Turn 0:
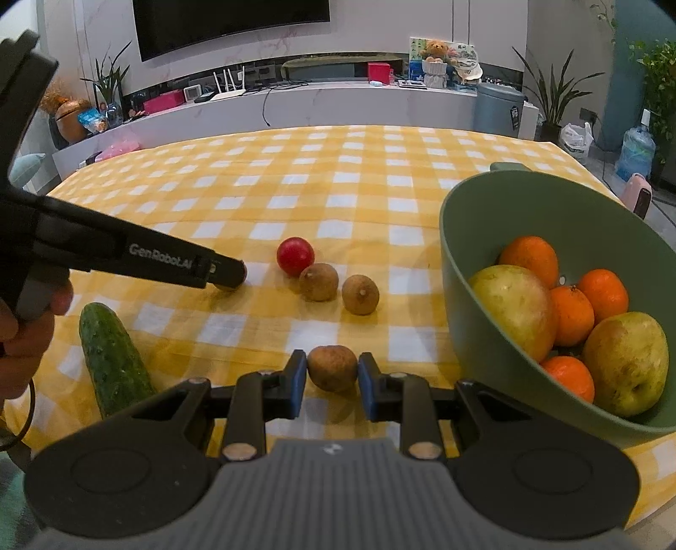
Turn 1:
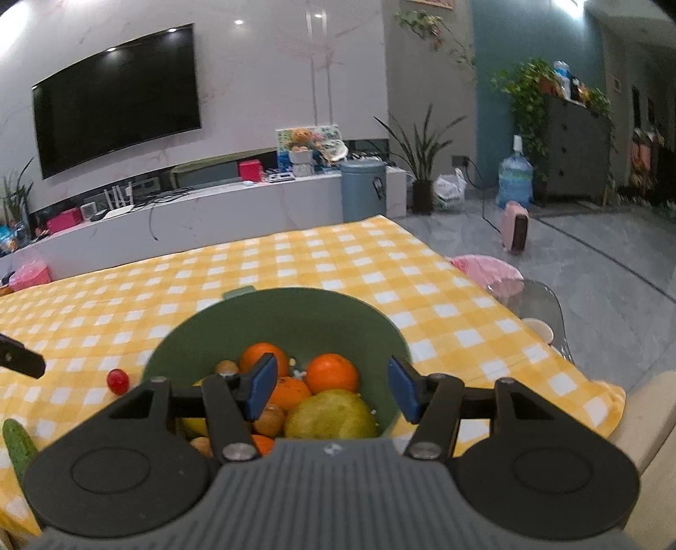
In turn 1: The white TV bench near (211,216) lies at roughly 169.9 cm from the camera.
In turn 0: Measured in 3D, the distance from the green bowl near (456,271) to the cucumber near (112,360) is 18.7 cm.
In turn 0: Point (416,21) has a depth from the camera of 129.9 cm.
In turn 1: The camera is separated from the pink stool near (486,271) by 87.7 cm.
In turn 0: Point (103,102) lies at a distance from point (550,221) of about 262.8 cm.
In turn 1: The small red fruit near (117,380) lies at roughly 27.3 cm from the camera.
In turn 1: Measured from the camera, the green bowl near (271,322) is 30.0 cm away.
